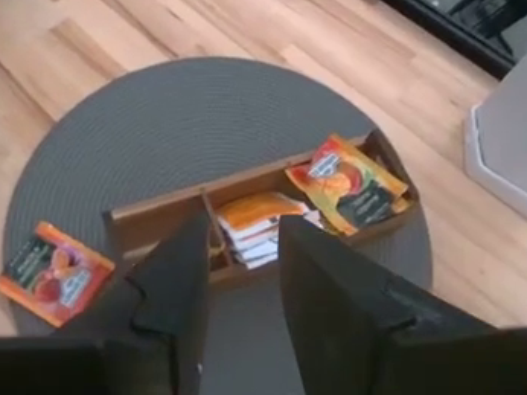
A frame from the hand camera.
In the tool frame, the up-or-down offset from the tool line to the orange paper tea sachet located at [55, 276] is 18.3 cm down.
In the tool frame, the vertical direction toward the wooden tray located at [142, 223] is down.
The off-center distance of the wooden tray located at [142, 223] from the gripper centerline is 5.9 cm left.
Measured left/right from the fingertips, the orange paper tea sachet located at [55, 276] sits 13.2 cm left.
